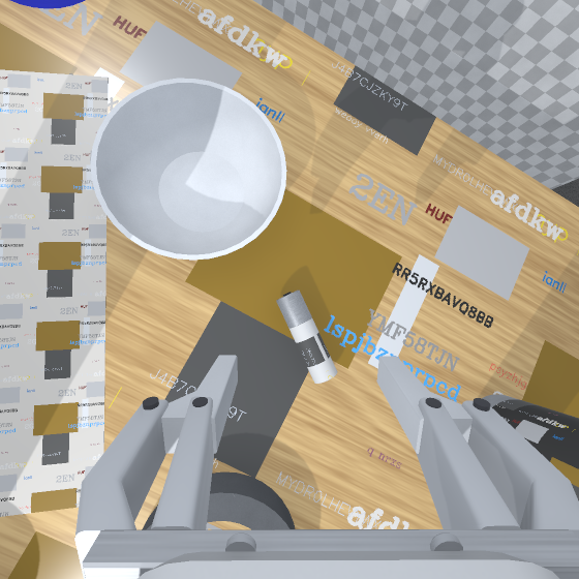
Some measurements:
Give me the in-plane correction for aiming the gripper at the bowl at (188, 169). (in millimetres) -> Left 80 millimeters and up 98 millimeters
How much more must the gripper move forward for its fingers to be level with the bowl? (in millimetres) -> 114 millimeters
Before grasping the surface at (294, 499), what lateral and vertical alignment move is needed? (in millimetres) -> Left 4 millimeters and down 131 millimeters
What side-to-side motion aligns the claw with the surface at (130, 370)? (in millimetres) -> Left 116 millimeters
